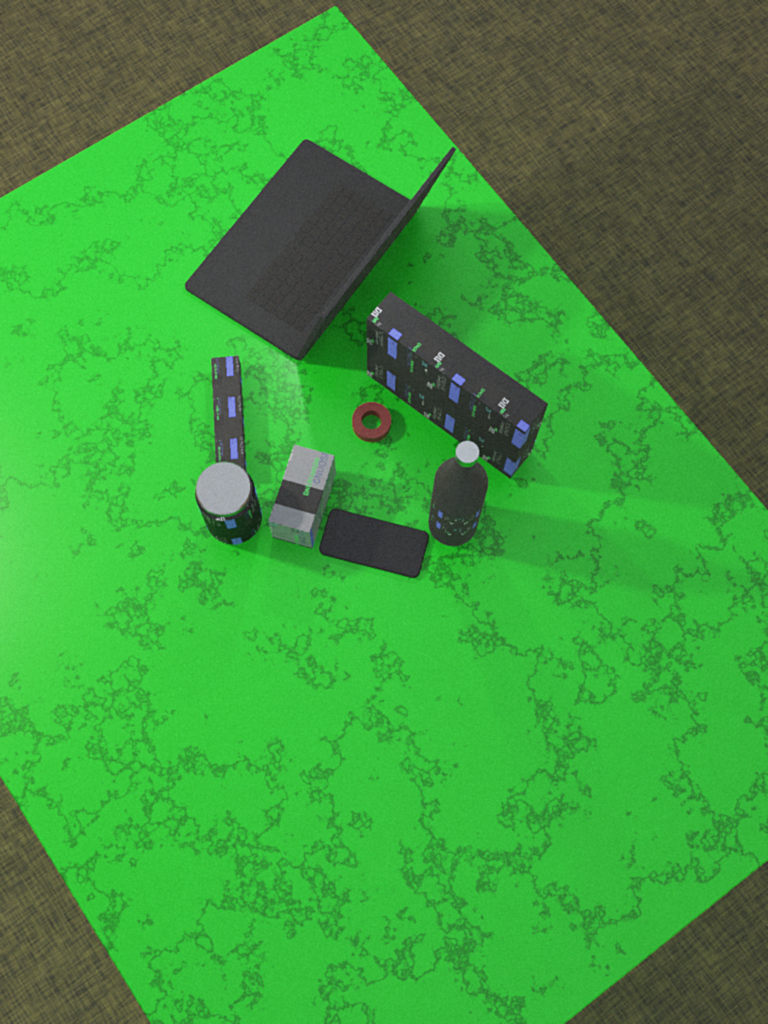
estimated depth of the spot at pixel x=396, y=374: 1.85 meters
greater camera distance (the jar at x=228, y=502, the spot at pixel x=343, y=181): The spot at pixel x=343, y=181
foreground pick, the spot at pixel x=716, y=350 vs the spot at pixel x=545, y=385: The spot at pixel x=545, y=385
